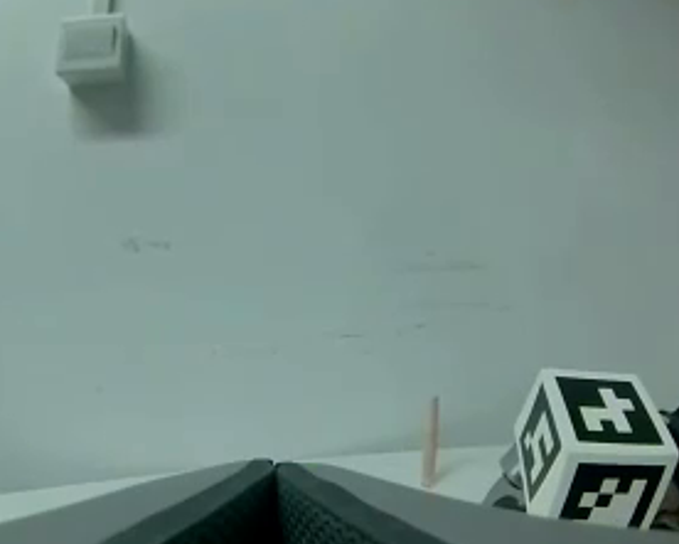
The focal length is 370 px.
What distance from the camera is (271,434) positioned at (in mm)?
489

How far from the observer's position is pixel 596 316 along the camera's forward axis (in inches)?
26.65

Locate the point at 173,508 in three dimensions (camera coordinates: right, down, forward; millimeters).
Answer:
(-35, 53, 69)

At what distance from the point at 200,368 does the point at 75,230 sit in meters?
0.250

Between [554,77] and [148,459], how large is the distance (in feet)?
3.099

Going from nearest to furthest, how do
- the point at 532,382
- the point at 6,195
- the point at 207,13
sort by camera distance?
1. the point at 6,195
2. the point at 207,13
3. the point at 532,382

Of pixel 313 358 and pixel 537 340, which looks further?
pixel 537 340

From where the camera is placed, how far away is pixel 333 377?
1.690 feet

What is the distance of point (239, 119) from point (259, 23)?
0.156 metres

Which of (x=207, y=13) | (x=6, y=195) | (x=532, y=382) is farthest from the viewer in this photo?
(x=532, y=382)

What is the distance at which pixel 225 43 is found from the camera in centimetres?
46.2

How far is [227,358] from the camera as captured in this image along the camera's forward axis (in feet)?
1.542

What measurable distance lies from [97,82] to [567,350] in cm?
87.6

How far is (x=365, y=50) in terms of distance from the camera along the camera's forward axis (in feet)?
1.721

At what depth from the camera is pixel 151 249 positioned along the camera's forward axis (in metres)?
0.439

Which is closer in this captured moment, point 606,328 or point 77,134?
point 77,134

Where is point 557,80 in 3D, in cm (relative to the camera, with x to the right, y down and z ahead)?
(42.6, -36.2, 64.4)

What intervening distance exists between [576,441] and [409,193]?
433 mm

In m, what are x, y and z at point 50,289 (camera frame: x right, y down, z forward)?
(-0.375, 0.021, 0.396)

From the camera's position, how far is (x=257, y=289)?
481mm

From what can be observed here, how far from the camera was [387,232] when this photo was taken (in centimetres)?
53.7

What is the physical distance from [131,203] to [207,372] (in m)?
0.248

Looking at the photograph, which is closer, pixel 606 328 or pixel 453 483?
pixel 453 483
